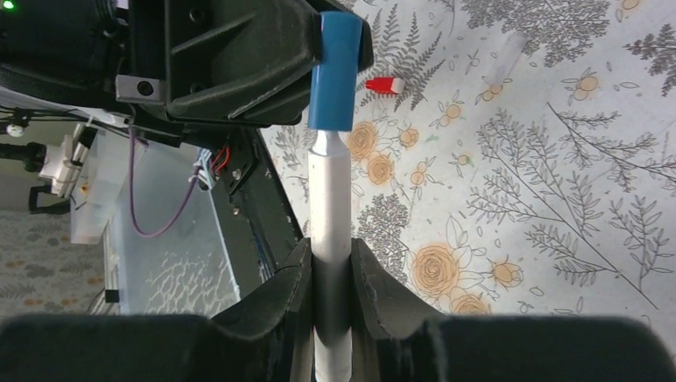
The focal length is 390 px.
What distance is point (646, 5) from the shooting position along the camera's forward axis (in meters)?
0.23

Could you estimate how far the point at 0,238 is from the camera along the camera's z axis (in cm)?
200.8

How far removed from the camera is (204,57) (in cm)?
15.2

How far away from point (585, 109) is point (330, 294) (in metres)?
0.22

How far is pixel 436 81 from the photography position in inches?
13.05

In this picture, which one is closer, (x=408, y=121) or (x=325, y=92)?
(x=325, y=92)

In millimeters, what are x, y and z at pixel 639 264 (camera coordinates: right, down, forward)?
(167, 41, 211)

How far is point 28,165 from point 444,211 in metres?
1.44

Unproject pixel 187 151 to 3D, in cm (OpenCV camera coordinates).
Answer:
(-26.1, -6.9, 66.9)

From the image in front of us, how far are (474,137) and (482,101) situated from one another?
0.03 metres

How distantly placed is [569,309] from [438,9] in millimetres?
263

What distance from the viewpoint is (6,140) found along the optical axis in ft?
4.09

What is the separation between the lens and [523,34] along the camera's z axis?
0.28 metres

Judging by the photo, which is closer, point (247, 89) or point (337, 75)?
point (337, 75)

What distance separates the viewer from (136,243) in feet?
2.49

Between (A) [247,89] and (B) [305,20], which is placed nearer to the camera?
(B) [305,20]

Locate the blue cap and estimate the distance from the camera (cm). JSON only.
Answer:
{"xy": [332, 72], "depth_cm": 10.2}

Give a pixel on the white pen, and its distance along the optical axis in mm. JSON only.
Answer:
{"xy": [329, 193], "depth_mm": 112}

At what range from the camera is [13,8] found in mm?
183
